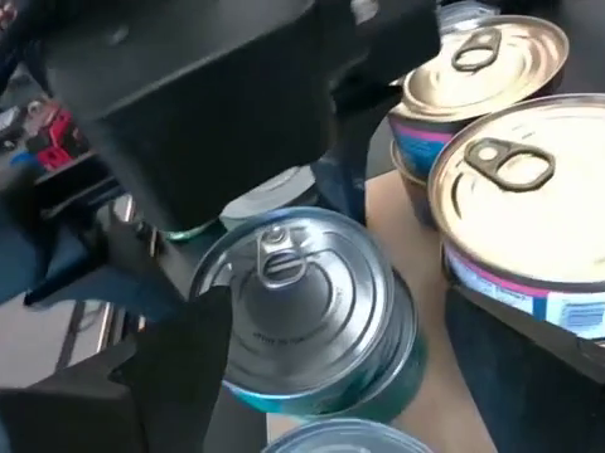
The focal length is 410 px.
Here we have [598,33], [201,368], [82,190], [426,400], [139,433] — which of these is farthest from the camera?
[598,33]

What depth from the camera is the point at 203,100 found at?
2.78 inches

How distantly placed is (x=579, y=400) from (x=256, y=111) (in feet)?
0.235

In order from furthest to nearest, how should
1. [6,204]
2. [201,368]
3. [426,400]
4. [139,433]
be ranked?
[426,400] → [6,204] → [201,368] → [139,433]

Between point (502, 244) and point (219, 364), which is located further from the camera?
point (502, 244)

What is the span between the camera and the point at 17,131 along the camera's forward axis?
3353mm

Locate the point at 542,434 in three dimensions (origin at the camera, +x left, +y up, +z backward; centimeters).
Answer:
(-4.2, -3.6, -7.0)

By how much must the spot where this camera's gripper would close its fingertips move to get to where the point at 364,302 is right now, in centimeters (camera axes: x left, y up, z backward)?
(-1.3, -0.8, -4.2)

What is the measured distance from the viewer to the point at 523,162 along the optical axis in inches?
5.73

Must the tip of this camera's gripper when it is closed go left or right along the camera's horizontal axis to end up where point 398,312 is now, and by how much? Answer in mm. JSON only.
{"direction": "right", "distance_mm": 28}

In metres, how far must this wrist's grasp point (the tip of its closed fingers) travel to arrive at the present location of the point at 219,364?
0.036

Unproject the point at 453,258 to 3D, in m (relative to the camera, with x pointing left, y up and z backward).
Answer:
(-0.055, -0.012, -0.149)

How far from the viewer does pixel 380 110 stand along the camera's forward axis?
0.507 ft

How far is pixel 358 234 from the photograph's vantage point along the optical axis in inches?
6.52

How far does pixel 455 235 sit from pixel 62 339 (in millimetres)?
1971

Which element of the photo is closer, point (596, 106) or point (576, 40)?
point (596, 106)

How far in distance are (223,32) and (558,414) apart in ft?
0.280

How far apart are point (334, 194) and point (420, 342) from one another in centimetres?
7.9

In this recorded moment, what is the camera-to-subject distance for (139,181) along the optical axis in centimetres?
7.5

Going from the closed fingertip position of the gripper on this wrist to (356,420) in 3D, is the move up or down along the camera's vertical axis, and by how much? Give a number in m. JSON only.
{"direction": "down", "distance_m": 0.043}

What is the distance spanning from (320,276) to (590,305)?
8.8cm

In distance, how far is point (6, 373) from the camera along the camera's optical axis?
5.642 ft

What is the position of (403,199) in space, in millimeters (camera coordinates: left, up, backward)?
(-69, 18, -276)

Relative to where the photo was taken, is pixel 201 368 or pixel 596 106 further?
pixel 596 106

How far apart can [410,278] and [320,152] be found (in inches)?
6.34

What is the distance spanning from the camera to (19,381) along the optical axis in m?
1.657

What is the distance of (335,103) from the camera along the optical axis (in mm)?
144
